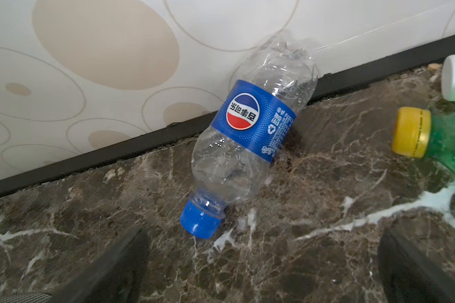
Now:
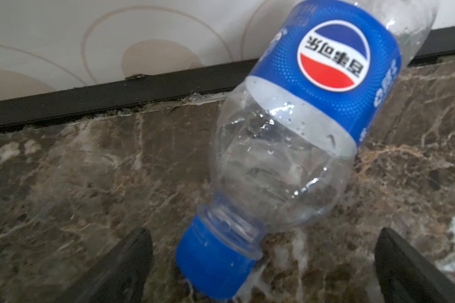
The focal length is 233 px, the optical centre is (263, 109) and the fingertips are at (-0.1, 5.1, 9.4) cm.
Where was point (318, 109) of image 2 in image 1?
[233, 140]
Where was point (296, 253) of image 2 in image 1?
[249, 221]
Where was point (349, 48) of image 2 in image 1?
[248, 106]
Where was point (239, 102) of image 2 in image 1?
[201, 139]
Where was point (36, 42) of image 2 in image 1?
[120, 114]
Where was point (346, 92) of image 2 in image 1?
[246, 129]
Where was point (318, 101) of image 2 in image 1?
[233, 135]
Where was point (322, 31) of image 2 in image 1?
[237, 99]
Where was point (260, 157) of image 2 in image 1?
[212, 166]
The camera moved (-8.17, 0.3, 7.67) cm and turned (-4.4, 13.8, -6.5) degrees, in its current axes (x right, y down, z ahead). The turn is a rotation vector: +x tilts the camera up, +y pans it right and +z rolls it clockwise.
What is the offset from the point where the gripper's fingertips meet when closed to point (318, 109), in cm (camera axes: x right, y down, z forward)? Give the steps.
In image 1: (233, 140)
Lens distortion: small
Corrected for the turn = (233, 140) rotated by (4.4, -13.8, 6.5) degrees = (171, 116)
Parallax in x = 171 − 318 = -147 px
Pixels from centre = 171 − 263 = -92 px
Depth = (focal length × move right − pixels from centre × move ahead) / parallax = (233 × (-8.17) − (-92) × 7.67) / (-147) = (-1903.61 − (-705.64)) / (-147) = -1197.97 / (-147) = 8.1 cm
Right of the camera = (x − centre x) × depth / focal length = (318 − 263) × 8.1 / 233 = 1.9 cm
Down from the camera = (y − centre y) × depth / focal length = (109 − 109) × 8.1 / 233 = 0.0 cm
Offset = (right, down, depth) − fingertips = (1.9, 0.0, 8.1) − (-0.1, 5.1, 9.4) = (2.0, -5.1, -1.3) cm
Between the fingers? no
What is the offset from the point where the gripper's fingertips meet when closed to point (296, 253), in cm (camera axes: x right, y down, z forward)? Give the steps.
In image 1: (249, 221)
Lens distortion: small
Corrected for the turn = (249, 221) rotated by (4.4, -13.8, 6.5) degrees = (180, 199)
Parallax in x = 180 − 296 = -116 px
Pixels from centre = 180 − 263 = -83 px
Depth = (focal length × move right − pixels from centre × move ahead) / parallax = (233 × (-8.17) − (-83) × 7.67) / (-116) = (-1903.61 − (-636.61)) / (-116) = -1267 / (-116) = 10.9 cm
Right of the camera ≈ 1.6 cm
Down from the camera ≈ 6.3 cm
Offset = (right, down, depth) − fingertips = (1.6, 6.3, 10.9) − (-0.1, 5.1, 9.4) = (1.7, 1.2, 1.5) cm
Between the fingers? maybe
